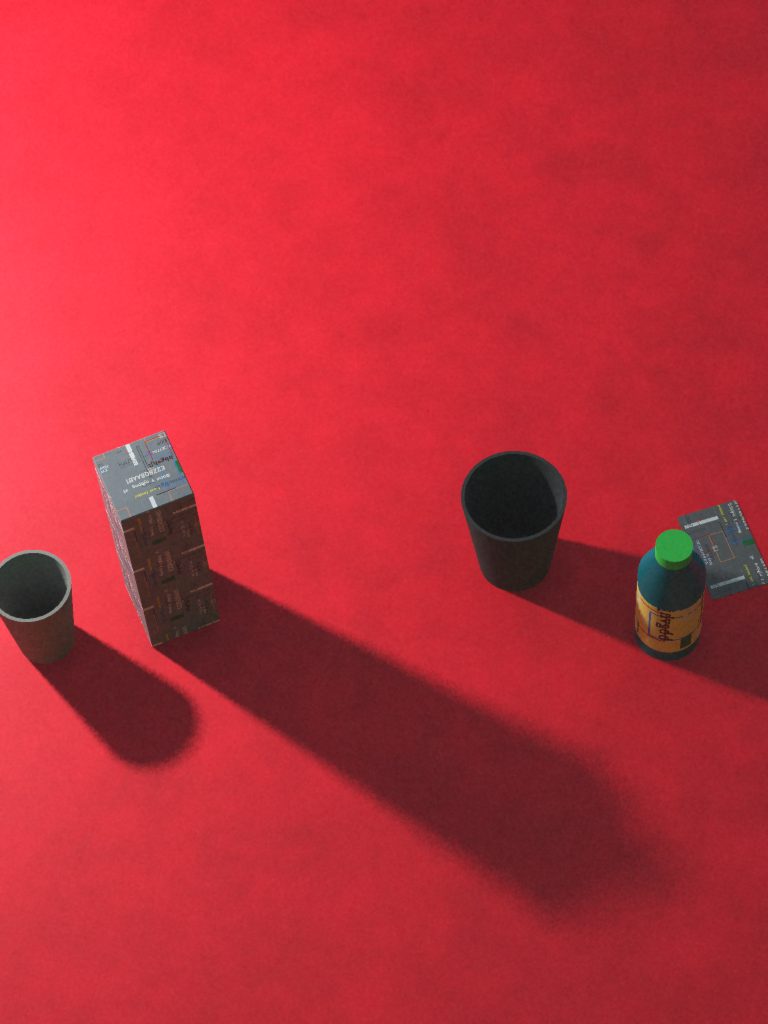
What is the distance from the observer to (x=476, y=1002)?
2.189 m

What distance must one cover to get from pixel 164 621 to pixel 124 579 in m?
0.066

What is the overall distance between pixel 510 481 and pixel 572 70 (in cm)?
51.0

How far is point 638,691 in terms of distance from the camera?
2.323 m

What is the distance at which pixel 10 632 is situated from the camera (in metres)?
2.325

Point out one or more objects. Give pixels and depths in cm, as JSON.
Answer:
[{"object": "box", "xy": [157, 537], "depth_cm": 222.9}, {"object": "bottle", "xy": [670, 597], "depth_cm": 224.8}]

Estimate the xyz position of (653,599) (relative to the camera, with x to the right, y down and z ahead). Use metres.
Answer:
(0.217, 0.071, 2.257)

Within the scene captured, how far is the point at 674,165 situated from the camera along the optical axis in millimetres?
2602

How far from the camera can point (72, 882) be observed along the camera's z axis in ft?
7.410

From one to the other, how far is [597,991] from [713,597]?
0.367m

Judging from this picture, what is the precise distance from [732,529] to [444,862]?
15.48 inches

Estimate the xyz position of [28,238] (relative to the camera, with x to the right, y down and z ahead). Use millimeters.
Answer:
(-329, -253, 2595)

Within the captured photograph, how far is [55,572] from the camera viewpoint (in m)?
2.325

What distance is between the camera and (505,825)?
2266 mm

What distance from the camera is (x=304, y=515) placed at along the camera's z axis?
242.6cm

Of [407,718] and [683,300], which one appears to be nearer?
[407,718]

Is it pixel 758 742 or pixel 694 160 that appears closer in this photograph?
pixel 758 742
